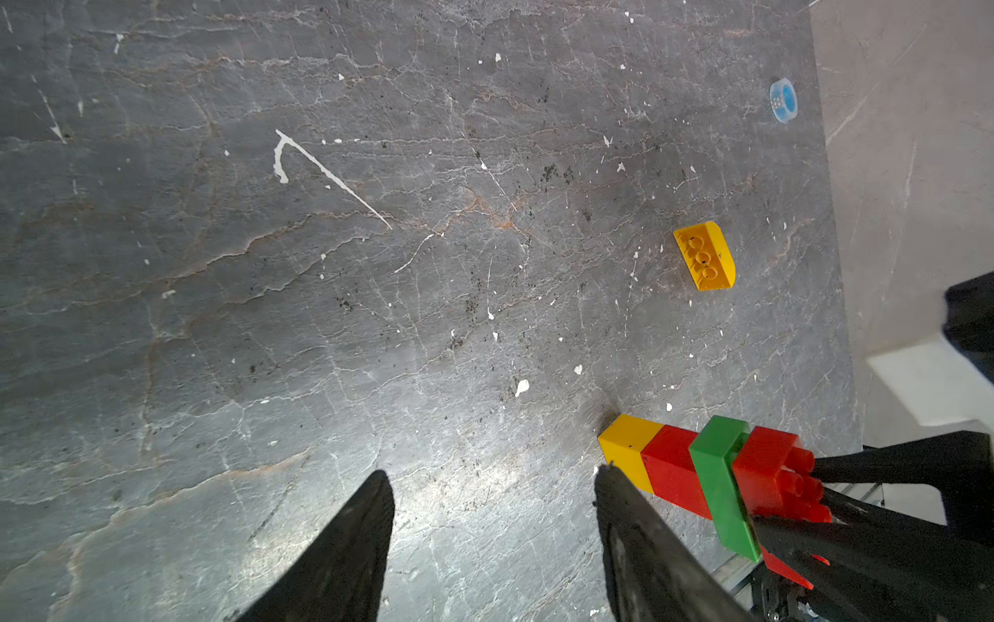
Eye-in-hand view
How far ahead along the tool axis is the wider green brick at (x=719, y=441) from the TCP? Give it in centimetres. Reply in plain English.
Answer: Approx. 7cm.
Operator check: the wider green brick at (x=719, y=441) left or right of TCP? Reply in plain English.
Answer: Right!
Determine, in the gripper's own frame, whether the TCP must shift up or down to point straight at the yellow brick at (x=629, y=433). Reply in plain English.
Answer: Move down.
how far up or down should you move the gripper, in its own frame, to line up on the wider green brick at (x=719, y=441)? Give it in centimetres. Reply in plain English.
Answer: Go 6cm down.
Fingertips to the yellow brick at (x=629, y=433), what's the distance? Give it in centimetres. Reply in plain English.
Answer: About 19cm from the yellow brick at (x=629, y=433).
